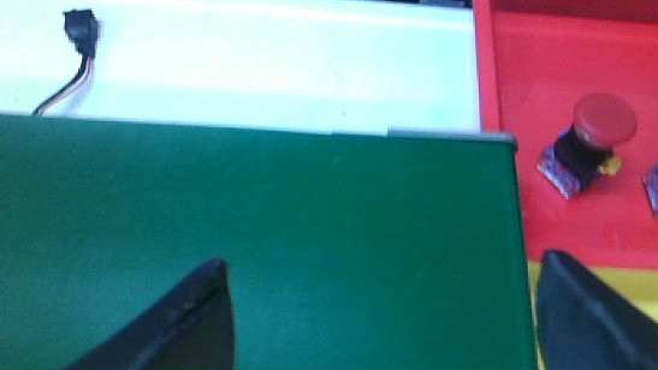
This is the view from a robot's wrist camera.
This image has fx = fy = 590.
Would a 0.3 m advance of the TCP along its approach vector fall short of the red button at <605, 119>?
No
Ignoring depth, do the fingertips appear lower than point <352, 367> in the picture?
No
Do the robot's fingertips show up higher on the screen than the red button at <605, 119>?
No
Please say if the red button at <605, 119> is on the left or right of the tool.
Right
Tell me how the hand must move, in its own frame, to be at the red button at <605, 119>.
Right by 0.130 m, down by 0.044 m, forward by 0.241 m
